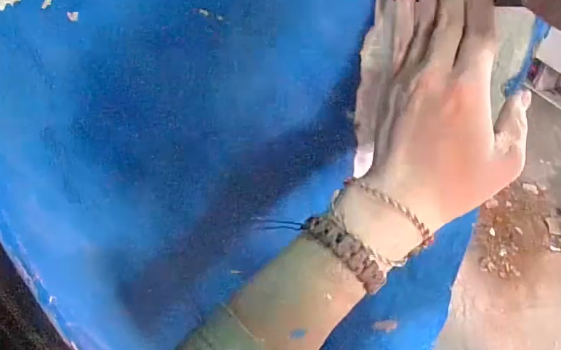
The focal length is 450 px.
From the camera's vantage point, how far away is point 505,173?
220mm

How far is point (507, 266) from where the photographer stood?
3.351 ft

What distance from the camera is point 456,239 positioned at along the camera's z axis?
17.55 inches

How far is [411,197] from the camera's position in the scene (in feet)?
0.747

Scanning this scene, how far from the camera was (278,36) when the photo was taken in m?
0.363

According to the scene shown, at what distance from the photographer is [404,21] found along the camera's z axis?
0.263 meters

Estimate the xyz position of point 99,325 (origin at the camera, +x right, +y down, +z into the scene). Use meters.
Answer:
(-0.298, 0.212, 0.639)

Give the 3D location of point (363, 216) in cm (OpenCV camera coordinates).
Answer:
(4.3, 2.2, 23.0)

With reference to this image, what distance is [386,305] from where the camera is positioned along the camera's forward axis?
20.45 inches

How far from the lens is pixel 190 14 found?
0.397m

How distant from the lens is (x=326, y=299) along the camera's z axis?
22.8cm
